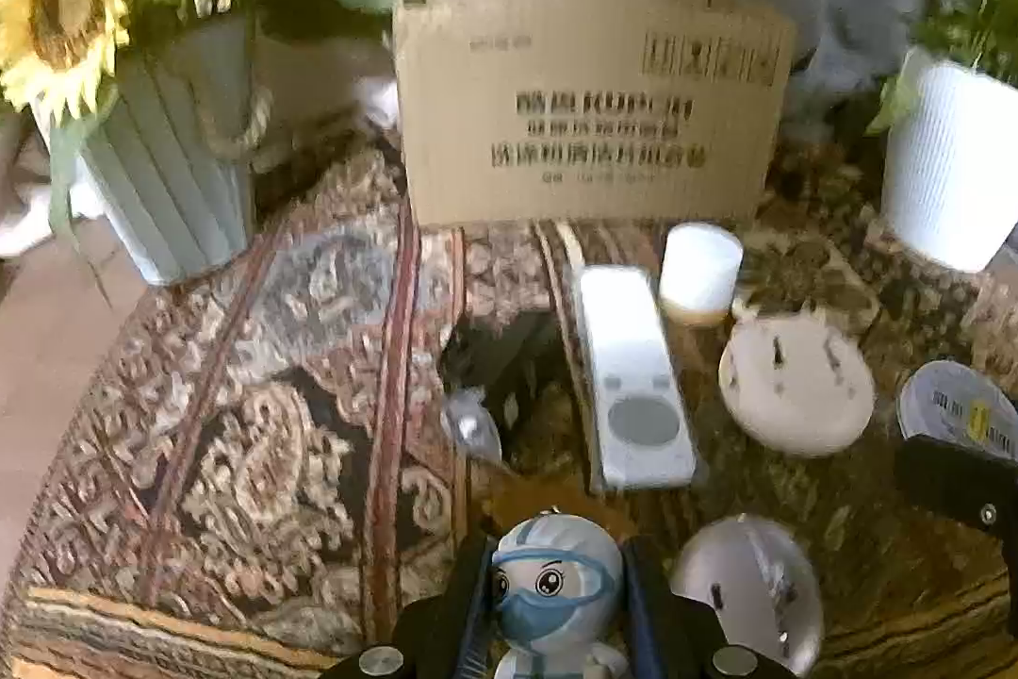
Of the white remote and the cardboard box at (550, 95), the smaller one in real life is the white remote.
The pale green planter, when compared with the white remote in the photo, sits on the left.
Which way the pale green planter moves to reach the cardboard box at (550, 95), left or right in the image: right.
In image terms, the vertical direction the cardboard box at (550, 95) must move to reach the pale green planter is down.
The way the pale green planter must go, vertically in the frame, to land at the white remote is down.
